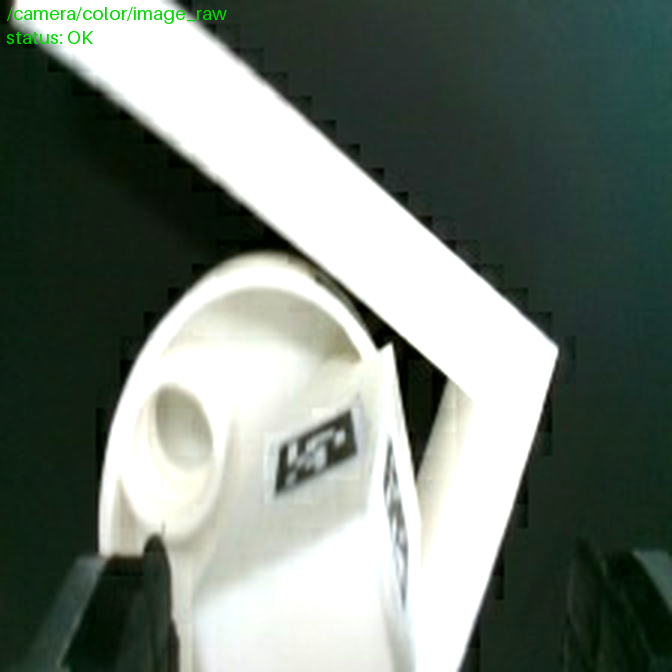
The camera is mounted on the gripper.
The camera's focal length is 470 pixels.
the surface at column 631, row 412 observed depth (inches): 7.5
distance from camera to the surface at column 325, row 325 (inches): 6.5
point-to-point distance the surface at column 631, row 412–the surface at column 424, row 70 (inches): 4.5
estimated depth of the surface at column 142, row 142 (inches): 6.5
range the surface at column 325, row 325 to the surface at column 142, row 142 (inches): 2.9
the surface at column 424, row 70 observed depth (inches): 6.8
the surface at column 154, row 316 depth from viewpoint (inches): 6.8
